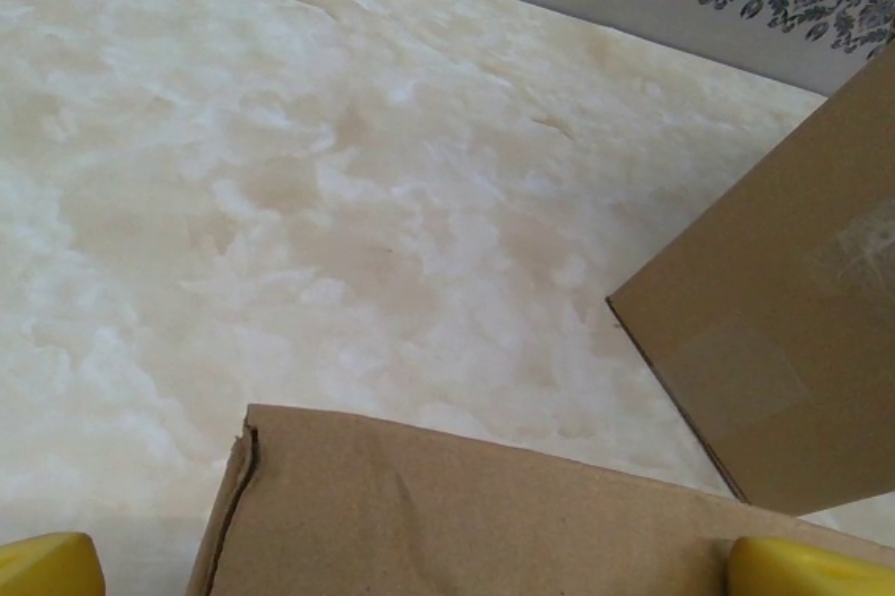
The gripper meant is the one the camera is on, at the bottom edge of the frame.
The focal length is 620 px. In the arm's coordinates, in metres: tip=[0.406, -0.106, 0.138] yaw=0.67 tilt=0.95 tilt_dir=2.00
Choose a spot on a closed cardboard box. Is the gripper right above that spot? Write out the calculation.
Closed cardboard box: pixel (461, 592)
Where the gripper would land: (408, 569)
Offset right in the image ~ 0.008 m
Offset up in the image ~ -0.003 m
Image right, in the arm's axes = (cos(yaw), sin(yaw)) = (cos(0.67), sin(0.67)) = (0.784, 0.621)
Image up, in the arm's axes = (-sin(yaw), cos(yaw)) = (-0.621, 0.784)
Move = offset right * image right + offset up * image up = 0.008 * (0.784, 0.621) + (-0.003) * (-0.621, 0.784) = (0.008, 0.003) m
New position = tip + move = (0.406, -0.106) + (0.008, 0.003) = (0.414, -0.103) m
Distance to move = sqrt(0.008**2 + 0.003**2) = 0.009 m
Lined up (within 0.02 m)? 0.009 < 0.02, so yes
